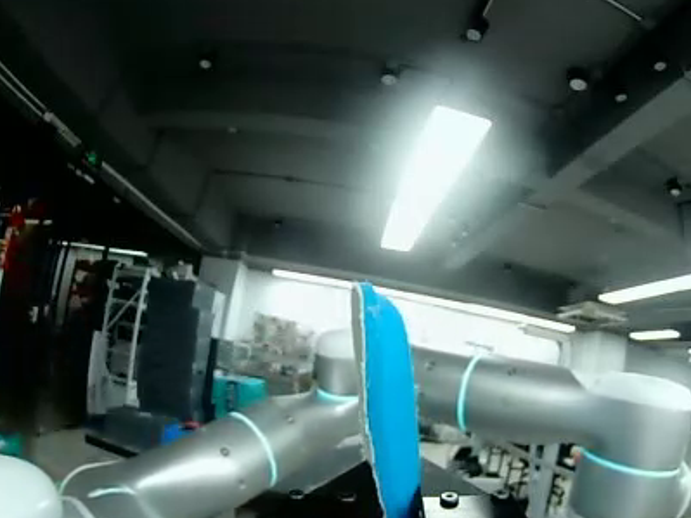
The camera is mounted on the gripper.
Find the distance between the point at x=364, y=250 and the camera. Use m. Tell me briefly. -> Roughly 4.82 meters from the viewpoint.
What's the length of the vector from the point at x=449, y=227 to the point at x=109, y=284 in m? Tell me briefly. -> Somewhere around 3.90 meters.
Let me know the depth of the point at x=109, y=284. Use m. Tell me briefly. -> Maybe 3.62 meters.
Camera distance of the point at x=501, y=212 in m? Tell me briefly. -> Roughly 2.95 meters from the viewpoint.
